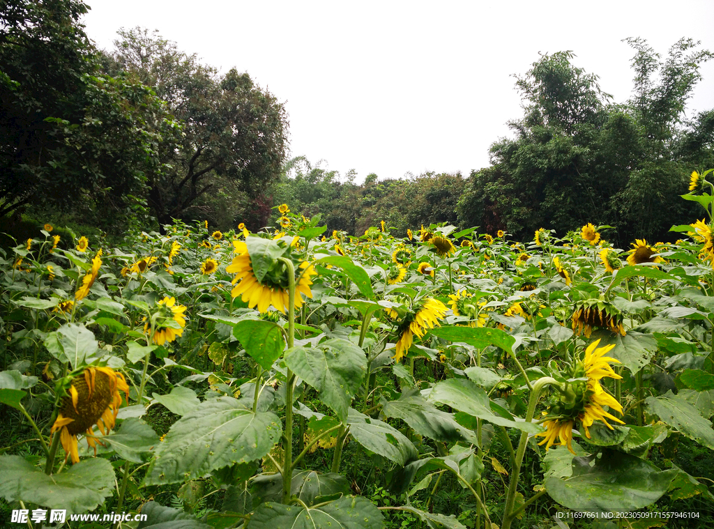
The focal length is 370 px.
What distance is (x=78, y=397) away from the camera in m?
0.67

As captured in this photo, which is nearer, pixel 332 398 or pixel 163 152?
pixel 332 398

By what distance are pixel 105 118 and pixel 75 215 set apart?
339 centimetres

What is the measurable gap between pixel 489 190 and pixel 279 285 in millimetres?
14648

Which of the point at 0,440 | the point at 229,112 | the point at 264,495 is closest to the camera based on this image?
the point at 264,495

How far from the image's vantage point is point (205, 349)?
108 inches

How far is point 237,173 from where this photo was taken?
1347cm

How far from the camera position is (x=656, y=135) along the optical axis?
14.4 meters

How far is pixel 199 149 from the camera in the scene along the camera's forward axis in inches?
502

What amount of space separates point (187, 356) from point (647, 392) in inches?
99.0

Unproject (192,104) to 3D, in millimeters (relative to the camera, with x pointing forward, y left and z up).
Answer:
(13172, 5806, 5646)

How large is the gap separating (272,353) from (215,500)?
3.86 ft

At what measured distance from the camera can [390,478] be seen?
3.61 ft

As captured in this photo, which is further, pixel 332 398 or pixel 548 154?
pixel 548 154

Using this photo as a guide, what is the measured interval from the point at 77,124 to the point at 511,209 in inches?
508

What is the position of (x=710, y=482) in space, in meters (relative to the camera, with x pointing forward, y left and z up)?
(1.68, -1.58, -0.98)

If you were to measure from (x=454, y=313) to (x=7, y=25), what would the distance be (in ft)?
17.9

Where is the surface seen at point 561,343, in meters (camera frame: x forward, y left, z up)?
(1.60, -0.87, -0.34)

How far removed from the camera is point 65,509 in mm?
533

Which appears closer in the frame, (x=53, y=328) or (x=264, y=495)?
(x=264, y=495)

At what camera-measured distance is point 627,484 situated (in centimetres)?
67

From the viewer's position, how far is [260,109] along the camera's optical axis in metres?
13.3

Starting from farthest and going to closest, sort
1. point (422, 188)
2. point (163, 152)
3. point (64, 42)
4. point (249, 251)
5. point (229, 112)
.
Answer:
point (422, 188), point (229, 112), point (163, 152), point (64, 42), point (249, 251)
